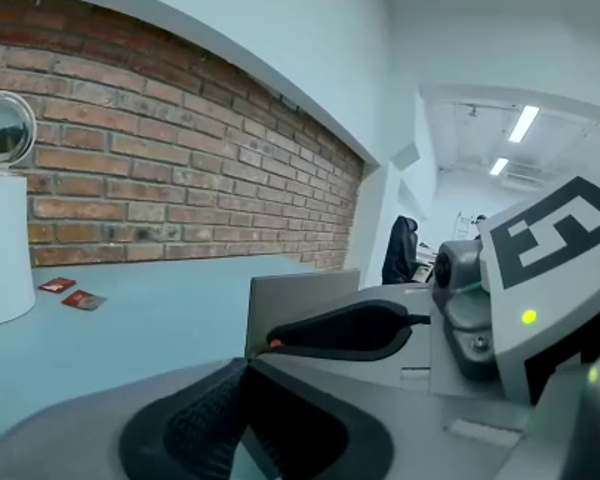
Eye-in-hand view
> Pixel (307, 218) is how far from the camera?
116.1 centimeters
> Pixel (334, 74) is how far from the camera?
89.9 centimeters
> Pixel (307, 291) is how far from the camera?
19.8 centimeters
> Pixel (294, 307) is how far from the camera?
18.6 centimeters
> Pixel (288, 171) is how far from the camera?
96.0 centimeters
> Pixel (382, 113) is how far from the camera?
148.8 centimeters
